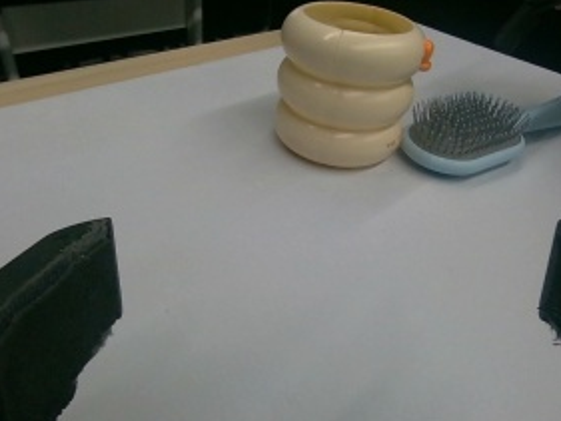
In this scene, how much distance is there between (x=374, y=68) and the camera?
274 mm

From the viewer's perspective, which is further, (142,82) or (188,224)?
(142,82)

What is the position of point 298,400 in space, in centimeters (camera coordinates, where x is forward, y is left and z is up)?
(18.8, -0.8, -8.2)

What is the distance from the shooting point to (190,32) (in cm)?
179.3

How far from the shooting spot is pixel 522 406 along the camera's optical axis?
196 mm

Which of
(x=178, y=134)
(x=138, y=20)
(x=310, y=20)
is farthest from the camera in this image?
(x=138, y=20)

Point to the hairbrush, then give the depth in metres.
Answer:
(468,134), 0.338 metres

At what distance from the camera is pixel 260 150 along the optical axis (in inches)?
13.35

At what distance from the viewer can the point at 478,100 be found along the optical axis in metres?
0.37

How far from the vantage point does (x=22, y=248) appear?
239mm

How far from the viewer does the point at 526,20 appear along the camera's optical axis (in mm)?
387

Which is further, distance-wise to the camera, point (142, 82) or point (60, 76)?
point (60, 76)

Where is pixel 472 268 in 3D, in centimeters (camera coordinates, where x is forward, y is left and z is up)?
(26.2, -11.7, -3.5)

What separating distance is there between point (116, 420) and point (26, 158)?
0.21 m

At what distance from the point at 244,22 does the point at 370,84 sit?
2339mm

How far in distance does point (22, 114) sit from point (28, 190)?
10.3 centimetres

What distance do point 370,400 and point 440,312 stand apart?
69mm

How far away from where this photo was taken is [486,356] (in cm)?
21.4
